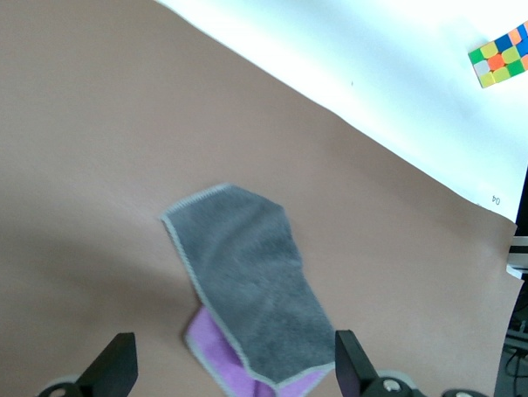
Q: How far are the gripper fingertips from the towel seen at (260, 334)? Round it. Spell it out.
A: Six inches.
